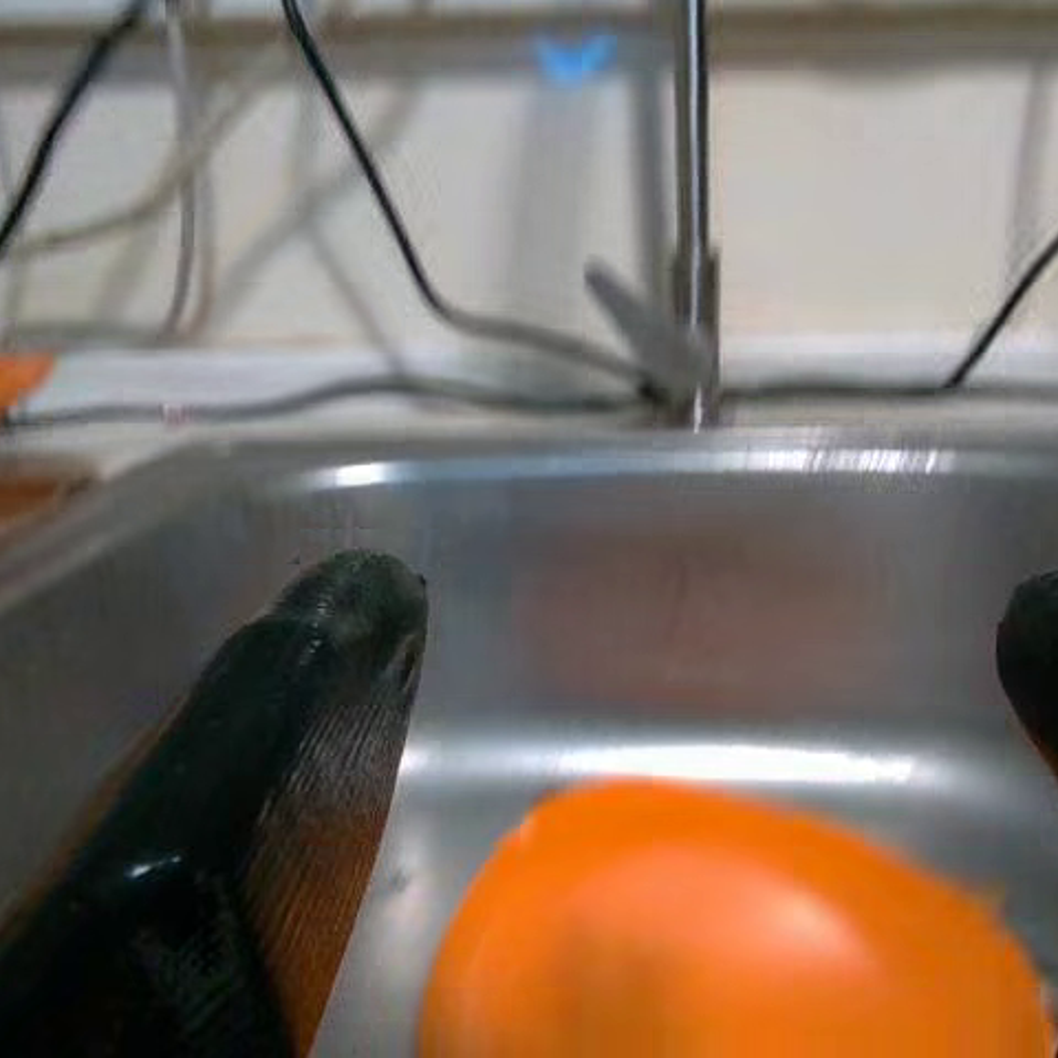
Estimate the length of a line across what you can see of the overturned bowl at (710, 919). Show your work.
Physical size ≈ 22.7 cm
Edges: (452, 919), (999, 919)
Size in the image = 999 - 452 = 547 px
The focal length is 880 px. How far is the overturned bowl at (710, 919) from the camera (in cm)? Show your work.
Distance from the camera = focal length * physical size / size in the image = 880 * 22.7 / 547 = 36.5 cm
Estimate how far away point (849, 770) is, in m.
0.458
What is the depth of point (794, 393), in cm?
50.3
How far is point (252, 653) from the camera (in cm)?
7.2
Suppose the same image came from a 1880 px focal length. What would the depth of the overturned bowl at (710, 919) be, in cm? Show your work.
Distance from the camera = focal length * physical size / size in the image = 1880 * 22.7 / 547 = 78.0 cm
